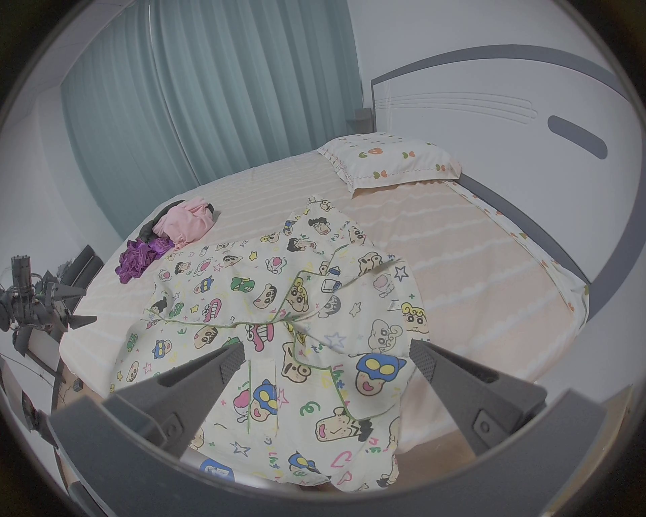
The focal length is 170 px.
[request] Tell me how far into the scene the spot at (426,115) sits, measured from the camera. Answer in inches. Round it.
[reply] 21 inches.
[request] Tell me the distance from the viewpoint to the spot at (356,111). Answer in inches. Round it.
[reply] 48 inches.
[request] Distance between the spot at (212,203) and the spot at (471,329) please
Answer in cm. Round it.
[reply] 100 centimetres.
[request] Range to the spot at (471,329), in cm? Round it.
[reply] 18 centimetres.
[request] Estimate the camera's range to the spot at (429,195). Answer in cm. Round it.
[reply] 44 centimetres.
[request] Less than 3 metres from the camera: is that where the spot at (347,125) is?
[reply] Yes.
